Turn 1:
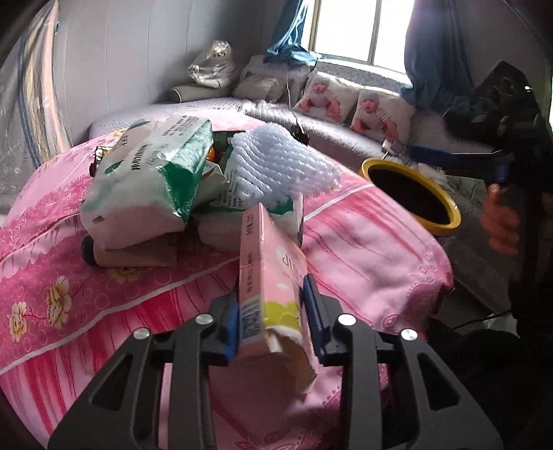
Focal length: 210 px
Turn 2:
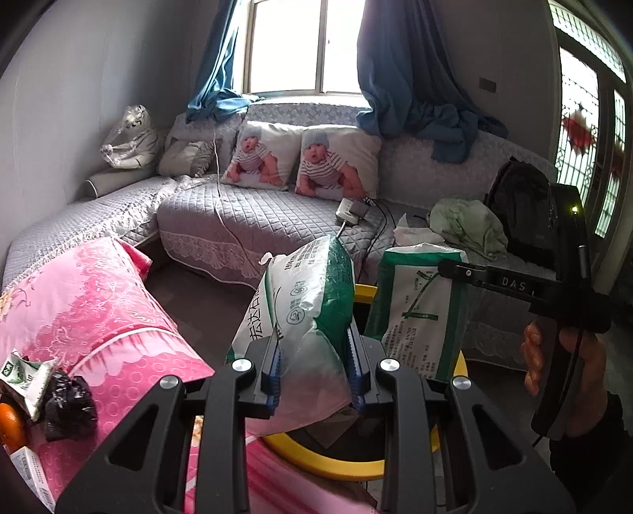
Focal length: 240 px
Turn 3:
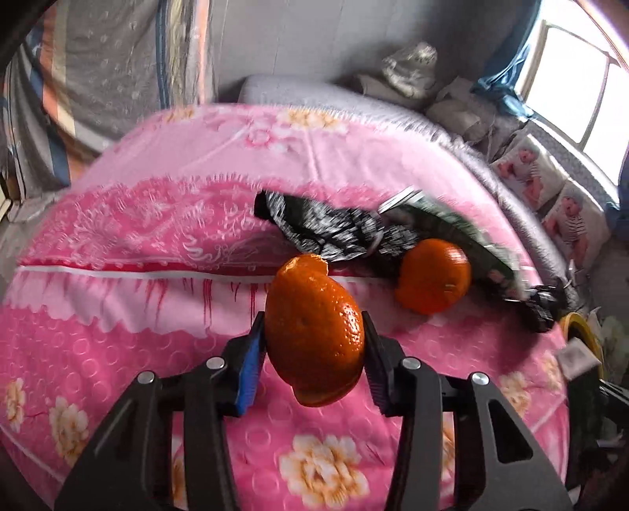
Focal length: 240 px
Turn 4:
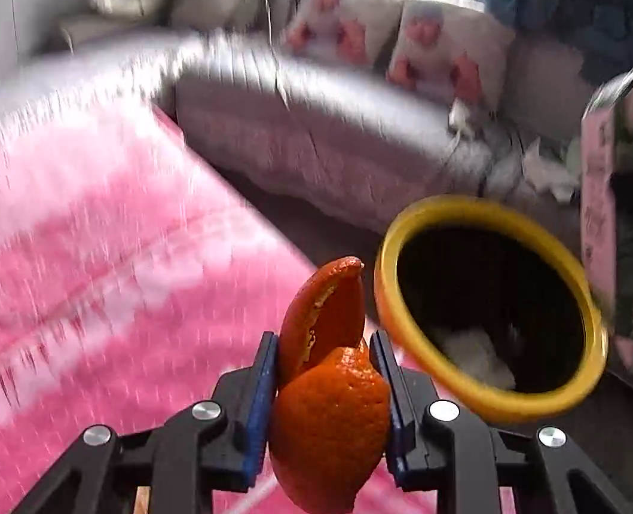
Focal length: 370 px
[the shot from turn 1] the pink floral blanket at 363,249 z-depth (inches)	8
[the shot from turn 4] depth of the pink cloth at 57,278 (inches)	9
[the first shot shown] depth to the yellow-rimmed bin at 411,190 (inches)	20
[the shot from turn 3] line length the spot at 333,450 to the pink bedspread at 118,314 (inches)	7
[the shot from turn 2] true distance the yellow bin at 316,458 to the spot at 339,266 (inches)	7
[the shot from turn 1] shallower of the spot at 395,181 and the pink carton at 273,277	pink carton at 273,277
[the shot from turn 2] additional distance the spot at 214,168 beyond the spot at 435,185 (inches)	15
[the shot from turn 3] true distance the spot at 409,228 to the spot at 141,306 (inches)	9
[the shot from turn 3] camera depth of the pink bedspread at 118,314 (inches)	5
